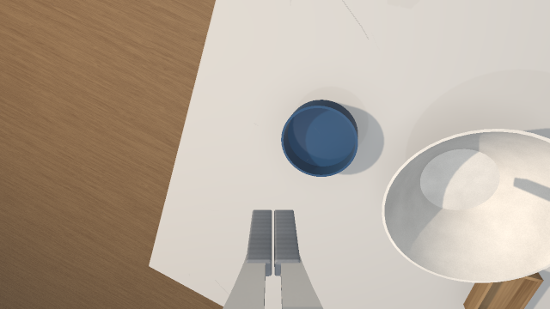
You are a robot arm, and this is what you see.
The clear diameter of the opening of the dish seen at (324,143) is 6.7 cm.
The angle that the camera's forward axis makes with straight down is 29°.
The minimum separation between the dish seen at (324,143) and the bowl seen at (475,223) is 4.1 cm.
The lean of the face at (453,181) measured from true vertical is 90°.
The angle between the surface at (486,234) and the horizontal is 55°.
